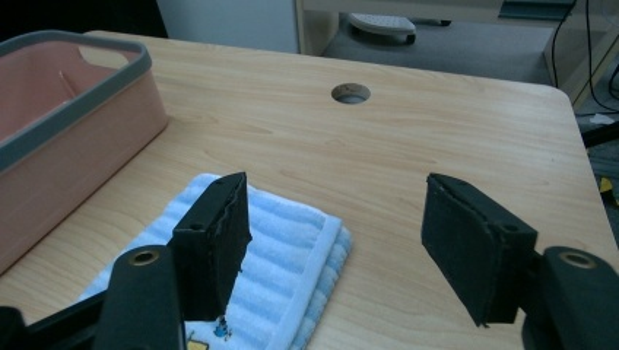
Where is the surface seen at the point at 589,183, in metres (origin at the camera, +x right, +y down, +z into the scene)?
(0.249, 0.007, 0.280)

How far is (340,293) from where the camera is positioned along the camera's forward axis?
0.22 m

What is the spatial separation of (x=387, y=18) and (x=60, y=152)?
1.82 metres

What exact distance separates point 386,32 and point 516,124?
5.149 ft

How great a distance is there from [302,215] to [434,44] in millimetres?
1777

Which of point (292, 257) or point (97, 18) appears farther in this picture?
point (97, 18)

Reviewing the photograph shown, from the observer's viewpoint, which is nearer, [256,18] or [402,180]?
[402,180]

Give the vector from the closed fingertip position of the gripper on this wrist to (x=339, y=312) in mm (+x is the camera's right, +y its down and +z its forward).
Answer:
(12, 87, 102)

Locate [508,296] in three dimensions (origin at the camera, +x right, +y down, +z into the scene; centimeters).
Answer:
(4.4, 2.7, 6.9)

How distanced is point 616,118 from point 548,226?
138.8cm

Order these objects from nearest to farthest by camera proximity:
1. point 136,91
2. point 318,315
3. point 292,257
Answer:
point 318,315, point 292,257, point 136,91

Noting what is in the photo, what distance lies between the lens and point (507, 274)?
0.222 ft

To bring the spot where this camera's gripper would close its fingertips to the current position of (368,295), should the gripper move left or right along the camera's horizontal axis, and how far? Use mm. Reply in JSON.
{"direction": "right", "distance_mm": 33}

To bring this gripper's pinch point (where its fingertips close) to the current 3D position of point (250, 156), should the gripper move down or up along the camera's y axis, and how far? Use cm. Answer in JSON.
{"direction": "up", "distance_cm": 2.5}

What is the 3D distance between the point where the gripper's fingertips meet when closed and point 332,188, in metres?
0.18

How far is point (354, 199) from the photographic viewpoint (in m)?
0.28

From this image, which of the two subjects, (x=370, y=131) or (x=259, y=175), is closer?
(x=259, y=175)

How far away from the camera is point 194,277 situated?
6.9cm

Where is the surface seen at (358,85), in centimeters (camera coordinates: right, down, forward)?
(6.5, -11.7, 41.4)

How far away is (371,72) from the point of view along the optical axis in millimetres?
436

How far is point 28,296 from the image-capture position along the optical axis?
0.24 m

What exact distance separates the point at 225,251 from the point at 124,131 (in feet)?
0.98

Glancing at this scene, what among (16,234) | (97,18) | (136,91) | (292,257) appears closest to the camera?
(292,257)

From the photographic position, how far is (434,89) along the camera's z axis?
0.40 metres

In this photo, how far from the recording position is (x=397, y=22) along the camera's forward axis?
1705 millimetres

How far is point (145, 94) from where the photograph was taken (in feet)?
1.06

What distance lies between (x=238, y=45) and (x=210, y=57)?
1.15 m
